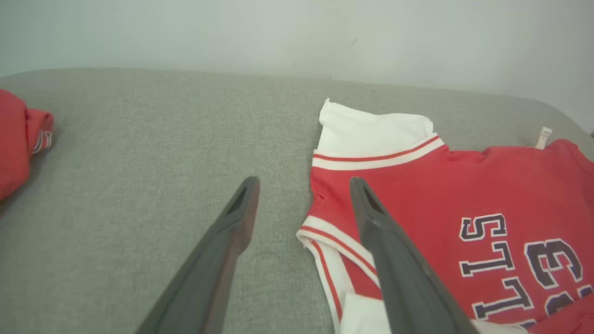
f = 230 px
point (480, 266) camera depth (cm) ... 18.9
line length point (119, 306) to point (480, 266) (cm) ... 28.2
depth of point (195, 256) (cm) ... 6.7
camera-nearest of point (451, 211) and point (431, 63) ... point (451, 211)
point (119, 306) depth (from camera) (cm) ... 13.7
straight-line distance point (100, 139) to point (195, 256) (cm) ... 21.9
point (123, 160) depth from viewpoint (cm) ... 19.6
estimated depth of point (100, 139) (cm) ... 20.6
